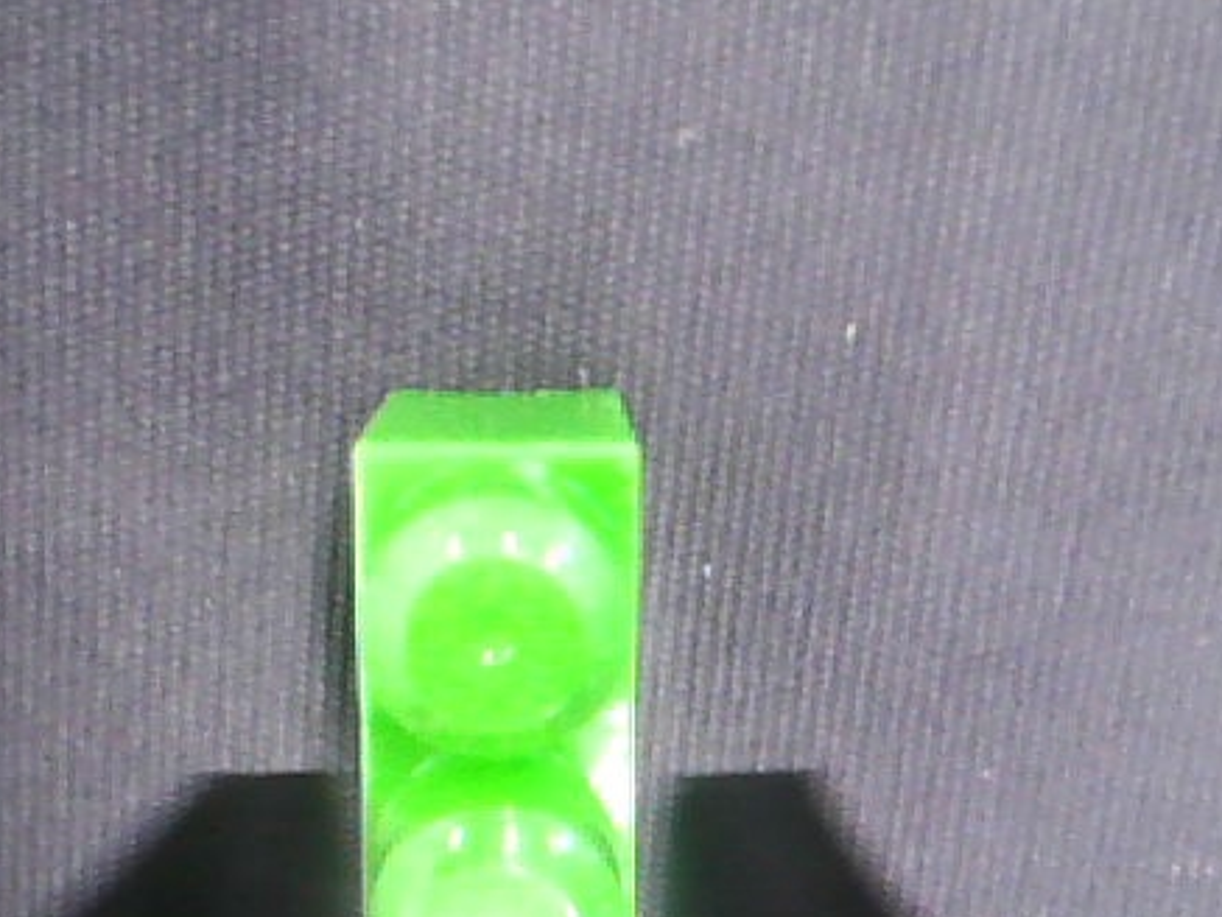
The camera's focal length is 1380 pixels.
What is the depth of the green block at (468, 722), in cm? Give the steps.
Real size ≈ 2.9 cm
Endpoints: (362, 722), (633, 722)
Size in pixels = 633 − 362 = 271 px
Depth = focal length × real size ÷ size in pixels = 1380 × 2.9 ÷ 271 = 14.8 cm
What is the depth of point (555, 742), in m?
0.151
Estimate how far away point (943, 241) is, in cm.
17.5
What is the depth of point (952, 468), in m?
0.181
